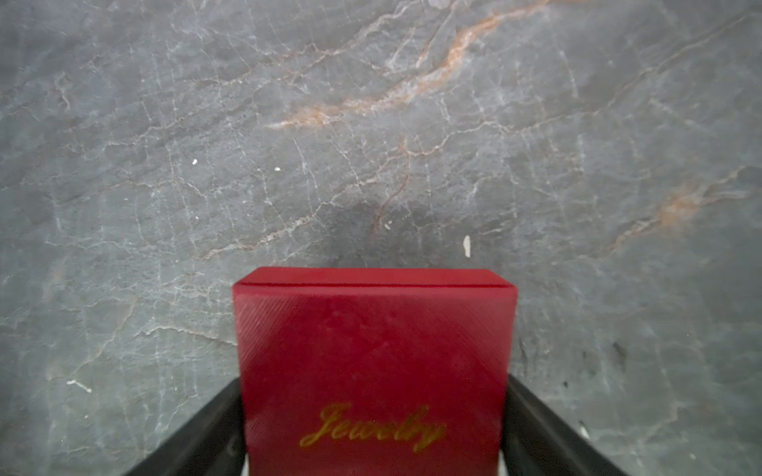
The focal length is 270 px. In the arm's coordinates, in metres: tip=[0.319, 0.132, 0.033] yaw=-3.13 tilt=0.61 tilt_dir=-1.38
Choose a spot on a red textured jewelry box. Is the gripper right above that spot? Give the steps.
Red textured jewelry box: at (374, 354)
Going straight down, the gripper lands at: (374, 388)
Gap right in the picture: about 0.002 m
Gap up in the picture: about 0.017 m
Picture right, in the arm's axes = (cos(yaw), sin(yaw)) = (cos(-3.13), sin(-3.13)) = (-1.000, -0.012)
Picture up, in the arm's axes = (-sin(yaw), cos(yaw)) = (0.012, -1.000)
Move = gap right * picture right + gap up * picture up = 0.002 * (-1.000, -0.012) + 0.017 * (0.012, -1.000) = (-0.002, -0.017) m
Goal = tip + move = (0.319, 0.132) + (-0.002, -0.017) = (0.317, 0.115) m
Distance to move = sqrt((-0.002)^2 + (-0.017)^2) = 0.017 m
Lined up (within 0.02 m)? 0.017 < 0.02, so yes
